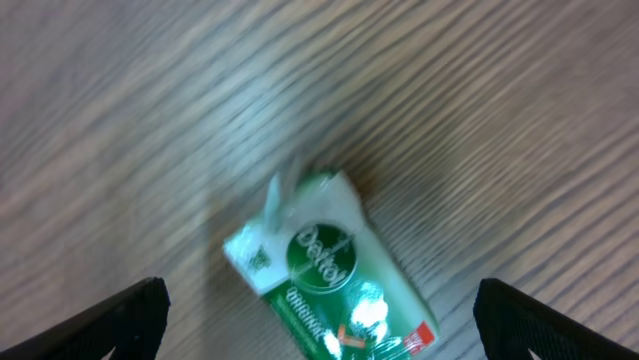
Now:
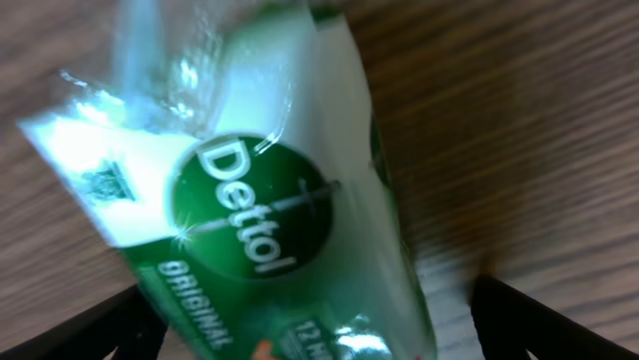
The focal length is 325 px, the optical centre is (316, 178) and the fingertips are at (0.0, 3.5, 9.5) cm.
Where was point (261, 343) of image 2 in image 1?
[339, 328]
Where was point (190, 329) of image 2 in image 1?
[303, 332]
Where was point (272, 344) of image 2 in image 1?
[345, 328]
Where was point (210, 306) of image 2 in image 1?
[312, 313]
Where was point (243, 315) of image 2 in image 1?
[328, 313]
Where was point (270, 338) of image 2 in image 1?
[343, 324]
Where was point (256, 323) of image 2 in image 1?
[335, 317]
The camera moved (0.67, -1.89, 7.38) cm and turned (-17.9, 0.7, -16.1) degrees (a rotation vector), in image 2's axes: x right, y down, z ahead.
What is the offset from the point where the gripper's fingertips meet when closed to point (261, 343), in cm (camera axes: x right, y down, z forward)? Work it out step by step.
Match in image 1: (339, 328)
Lens distortion: small
With the camera's turn undone = (339, 328) rotated by (17.9, -0.7, 16.1) degrees = (308, 218)
Parallax in y = 218 - 343 = -125 px
Pixels from centre = 218 - 178 = 40 px
Depth = (focal length × move down - pixels from centre × move ahead) / parallax = (325 × (-1.89) - 40 × 7.38) / (-125) = (-614.25 - 295.2) / (-125) = -909.45 / (-125) = 7.3 cm
Right of the camera = (x - centre x) × depth / focal length = (261 - 316) × 7.3 / 325 = -1.2 cm
Down from the camera = (y - centre y) × depth / focal length = (343 - 178) × 7.3 / 325 = 3.7 cm
From the fingertips = (right, down, depth) - fingertips = (-1.2, 3.7, 7.3) - (0.0, 3.5, 9.5) = (-1.2, 0.2, -2.2) cm
If I closed now, would that point be between the fingertips? yes
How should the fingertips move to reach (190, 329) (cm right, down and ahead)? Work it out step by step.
Match in image 1: (303, 332)
Lens distortion: small
With the camera's turn undone = (303, 332) rotated by (17.9, -0.7, 16.1) degrees = (275, 213)
Parallax in y = 213 - 329 = -116 px
Pixels from centre = 213 - 178 = 35 px
Depth = (focal length × move down - pixels from centre × move ahead) / parallax = (325 × (-1.89) - 35 × 7.38) / (-116) = (-614.25 - 258.3) / (-116) = -872.55 / (-116) = 7.5 cm
Right of the camera = (x - centre x) × depth / focal length = (190 - 316) × 7.5 / 325 = -2.9 cm
Down from the camera = (y - centre y) × depth / focal length = (329 - 178) × 7.5 / 325 = 3.5 cm
From the fingertips = (right, down, depth) - fingertips = (-2.9, 3.5, 7.5) - (0.0, 3.5, 9.5) = (-2.9, 0.0, -2.0) cm
If I closed now, would that point be between the fingertips? maybe
